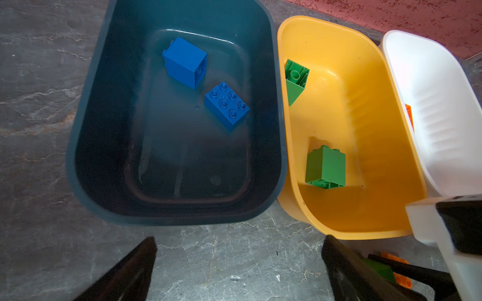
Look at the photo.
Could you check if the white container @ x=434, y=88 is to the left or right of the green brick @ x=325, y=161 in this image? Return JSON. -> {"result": "right"}
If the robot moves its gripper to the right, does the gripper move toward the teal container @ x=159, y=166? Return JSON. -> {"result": false}
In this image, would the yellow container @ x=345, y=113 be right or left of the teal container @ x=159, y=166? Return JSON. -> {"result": "right"}
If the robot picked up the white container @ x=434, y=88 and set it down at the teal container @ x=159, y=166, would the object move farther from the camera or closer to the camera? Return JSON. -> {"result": "closer"}
